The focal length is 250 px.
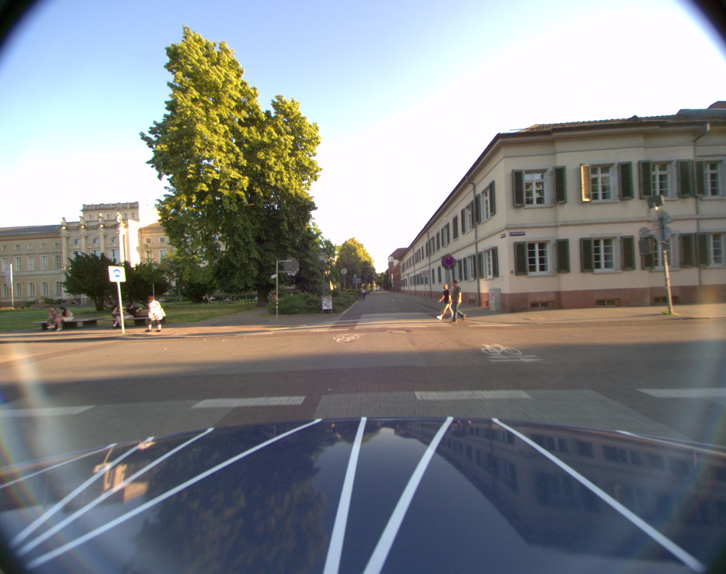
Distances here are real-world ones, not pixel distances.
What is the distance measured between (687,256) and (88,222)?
9186 centimetres

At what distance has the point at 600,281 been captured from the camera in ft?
39.6

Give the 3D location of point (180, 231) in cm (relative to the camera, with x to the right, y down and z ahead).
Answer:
(-1331, -423, 1844)

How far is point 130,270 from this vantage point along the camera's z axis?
901 inches

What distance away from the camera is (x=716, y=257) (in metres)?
12.6

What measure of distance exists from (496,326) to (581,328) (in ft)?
8.51

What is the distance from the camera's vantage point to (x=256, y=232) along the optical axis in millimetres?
20896

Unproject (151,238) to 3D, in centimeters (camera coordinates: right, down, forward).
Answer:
(-5062, -1216, 6049)

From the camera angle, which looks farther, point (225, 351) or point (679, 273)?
point (679, 273)

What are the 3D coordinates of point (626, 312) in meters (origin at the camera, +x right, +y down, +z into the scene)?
(11.38, 0.98, 11.08)

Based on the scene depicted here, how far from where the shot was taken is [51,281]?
61344 mm

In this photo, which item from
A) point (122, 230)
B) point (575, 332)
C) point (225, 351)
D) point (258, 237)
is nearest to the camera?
point (225, 351)

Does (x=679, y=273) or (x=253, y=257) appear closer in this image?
(x=679, y=273)

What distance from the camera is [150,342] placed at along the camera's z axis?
1025cm

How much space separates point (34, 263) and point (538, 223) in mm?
101769

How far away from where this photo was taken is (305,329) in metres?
11.6

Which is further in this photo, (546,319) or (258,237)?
(258,237)

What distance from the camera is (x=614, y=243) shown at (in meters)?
12.2

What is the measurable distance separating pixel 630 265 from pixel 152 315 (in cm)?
2218

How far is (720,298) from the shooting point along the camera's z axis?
479 inches

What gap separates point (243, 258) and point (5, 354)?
12657 mm

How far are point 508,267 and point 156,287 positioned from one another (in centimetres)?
2951

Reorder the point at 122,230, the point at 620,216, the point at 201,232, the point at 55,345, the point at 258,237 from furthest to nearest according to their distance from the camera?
the point at 122,230 > the point at 258,237 > the point at 201,232 > the point at 620,216 > the point at 55,345
